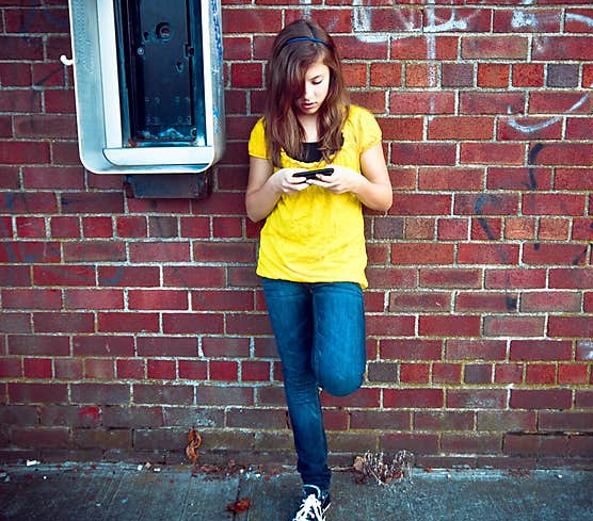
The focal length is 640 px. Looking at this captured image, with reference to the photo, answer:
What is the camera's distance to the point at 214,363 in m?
2.91

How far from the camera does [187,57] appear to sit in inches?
101

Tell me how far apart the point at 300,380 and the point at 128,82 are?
1.38 meters

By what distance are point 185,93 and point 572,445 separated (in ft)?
7.54

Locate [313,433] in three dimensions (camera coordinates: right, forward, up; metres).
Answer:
(0.07, 2.44, -0.65)

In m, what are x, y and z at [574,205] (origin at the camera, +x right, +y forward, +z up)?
(1.18, 2.61, 0.24)

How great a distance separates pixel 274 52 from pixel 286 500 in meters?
1.80

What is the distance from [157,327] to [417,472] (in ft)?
4.38

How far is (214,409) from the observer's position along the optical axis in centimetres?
296

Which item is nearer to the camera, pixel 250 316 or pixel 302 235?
pixel 302 235

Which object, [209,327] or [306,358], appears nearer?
[306,358]

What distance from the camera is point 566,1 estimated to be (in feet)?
8.00

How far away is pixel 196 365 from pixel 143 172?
918 mm

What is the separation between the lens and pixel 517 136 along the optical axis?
257 cm

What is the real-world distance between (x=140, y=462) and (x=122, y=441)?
13 centimetres

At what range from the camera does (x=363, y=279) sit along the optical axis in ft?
7.77

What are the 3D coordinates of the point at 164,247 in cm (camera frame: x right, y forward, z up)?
(-57, 282, 6)

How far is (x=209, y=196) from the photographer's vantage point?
8.99 feet

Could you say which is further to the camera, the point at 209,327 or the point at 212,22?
the point at 209,327

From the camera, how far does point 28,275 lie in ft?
9.58

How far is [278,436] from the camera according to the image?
9.69ft
